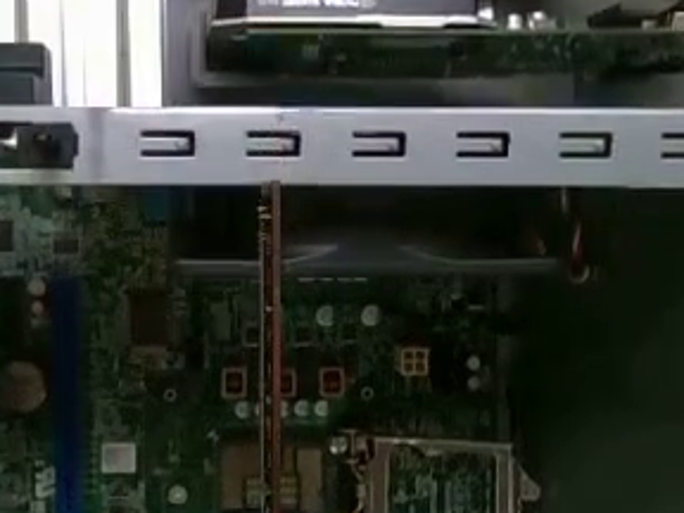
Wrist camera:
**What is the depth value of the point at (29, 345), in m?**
0.338

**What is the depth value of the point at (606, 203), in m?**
0.291

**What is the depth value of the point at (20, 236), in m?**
0.338

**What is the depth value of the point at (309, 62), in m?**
0.326

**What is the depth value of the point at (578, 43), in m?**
0.312

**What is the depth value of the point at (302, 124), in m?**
0.197

